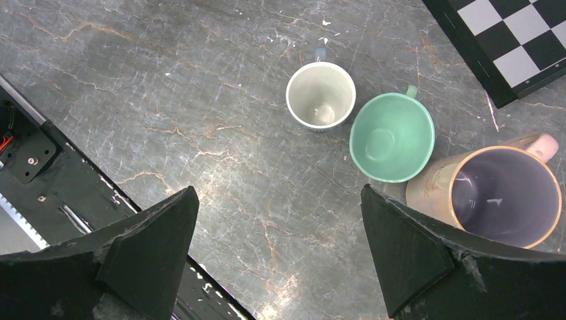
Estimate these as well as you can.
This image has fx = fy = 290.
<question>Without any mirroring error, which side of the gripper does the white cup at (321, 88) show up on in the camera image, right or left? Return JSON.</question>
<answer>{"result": "right"}</answer>
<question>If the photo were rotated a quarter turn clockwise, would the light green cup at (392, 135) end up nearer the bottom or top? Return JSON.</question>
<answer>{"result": "bottom"}</answer>
